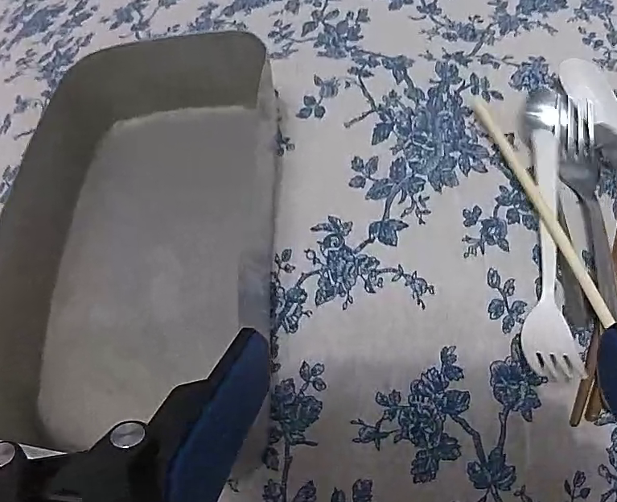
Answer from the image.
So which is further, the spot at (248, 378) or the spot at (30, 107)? the spot at (30, 107)
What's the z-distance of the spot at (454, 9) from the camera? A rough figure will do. 326 mm
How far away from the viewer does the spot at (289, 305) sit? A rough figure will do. 217 mm
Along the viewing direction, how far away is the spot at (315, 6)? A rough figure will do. 342 mm
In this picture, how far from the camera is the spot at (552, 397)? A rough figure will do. 179 mm
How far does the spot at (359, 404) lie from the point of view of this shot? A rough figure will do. 191 mm
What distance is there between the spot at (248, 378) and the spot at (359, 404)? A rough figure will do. 92 mm
